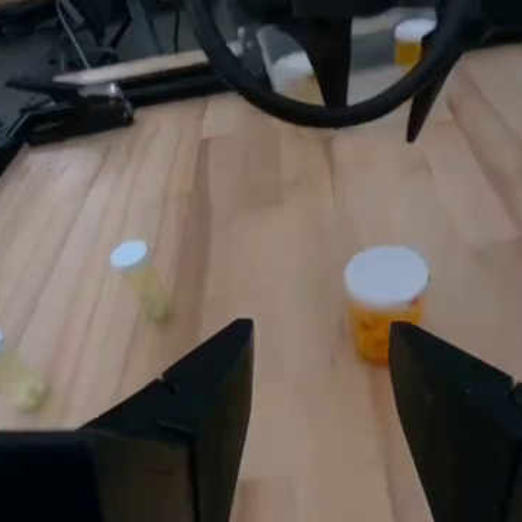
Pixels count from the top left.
1. Does the bottle at pixel [9, 382] appear somewhere other than right of the photo's centre?
Yes
2. Trimming the image from the bottom edge upward, which of the round white cap at pixel [131, 254] or the bottle at pixel [9, 382] stays visible longer?
The round white cap
3. When the round white cap at pixel [131, 254] and the bottle at pixel [9, 382] are slid together sideways, which edge of the round white cap at pixel [131, 254] makes contact, right or left?
Left
